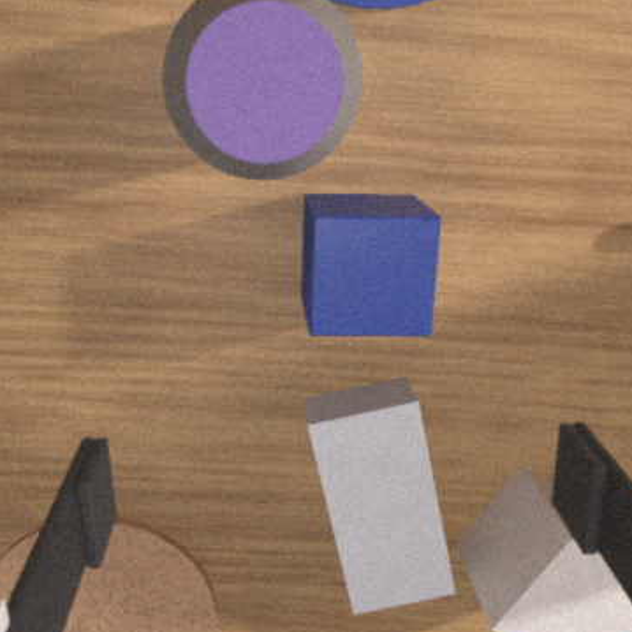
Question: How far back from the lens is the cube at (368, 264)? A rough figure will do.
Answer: Approx. 8 in.

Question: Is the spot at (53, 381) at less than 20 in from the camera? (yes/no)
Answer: Yes.

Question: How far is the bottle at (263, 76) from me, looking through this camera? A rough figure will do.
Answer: Approx. 5 in.

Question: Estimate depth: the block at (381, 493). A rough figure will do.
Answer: Approx. 10 in.

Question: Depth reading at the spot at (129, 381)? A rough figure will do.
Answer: Approx. 10 in.

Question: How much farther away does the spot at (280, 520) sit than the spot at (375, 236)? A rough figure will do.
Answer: Approx. 3 in.

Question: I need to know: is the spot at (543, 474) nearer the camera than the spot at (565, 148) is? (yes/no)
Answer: No.

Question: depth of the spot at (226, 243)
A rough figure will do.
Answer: Approx. 9 in.

